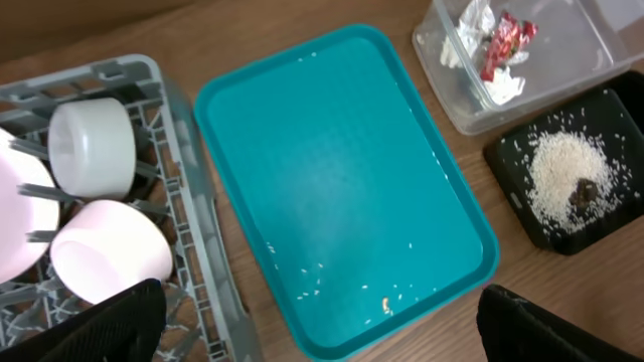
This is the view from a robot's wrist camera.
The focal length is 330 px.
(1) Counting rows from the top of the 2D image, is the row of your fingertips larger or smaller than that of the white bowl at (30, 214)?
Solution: Larger.
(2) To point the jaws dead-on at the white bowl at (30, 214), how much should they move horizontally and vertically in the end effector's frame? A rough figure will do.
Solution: Left by 0.34 m, down by 0.13 m.
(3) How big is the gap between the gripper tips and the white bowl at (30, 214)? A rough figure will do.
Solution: 0.44 m.
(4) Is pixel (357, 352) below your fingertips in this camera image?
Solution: Yes.
